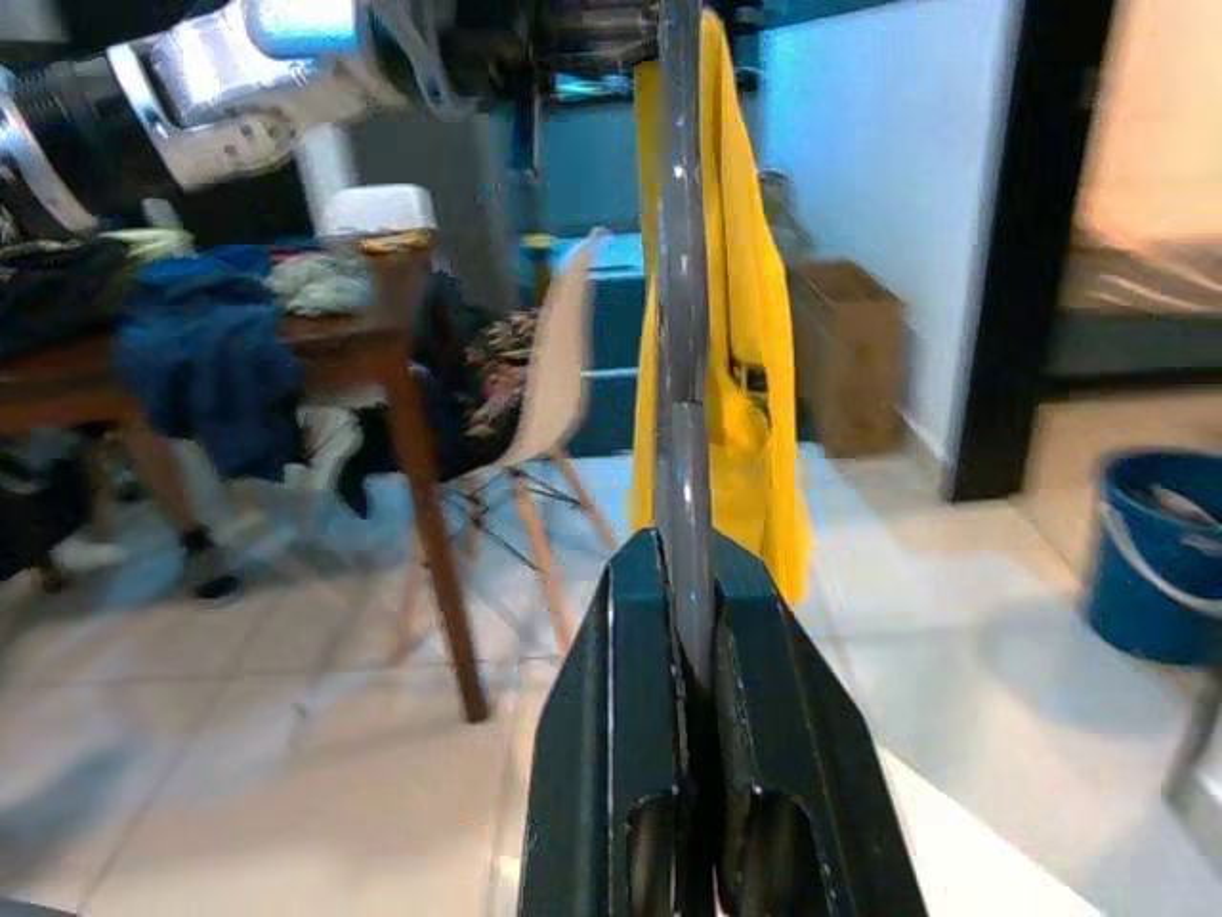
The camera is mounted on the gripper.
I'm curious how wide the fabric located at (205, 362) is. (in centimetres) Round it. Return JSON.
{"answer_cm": 20}

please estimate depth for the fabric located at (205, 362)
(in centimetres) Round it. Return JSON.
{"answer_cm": 89}

